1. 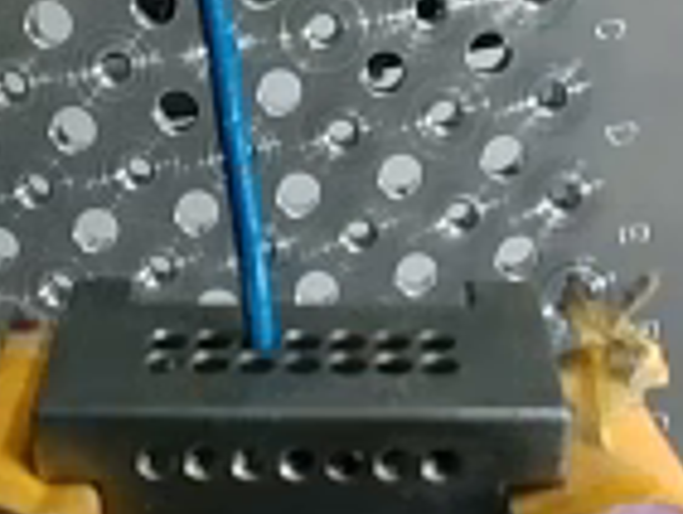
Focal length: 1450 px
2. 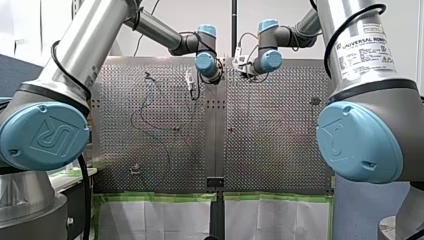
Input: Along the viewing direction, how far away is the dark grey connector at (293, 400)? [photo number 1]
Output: About 12.1 cm.
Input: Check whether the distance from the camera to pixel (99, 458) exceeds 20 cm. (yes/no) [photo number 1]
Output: No
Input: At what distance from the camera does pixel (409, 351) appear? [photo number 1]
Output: Its depth is about 12.7 cm.
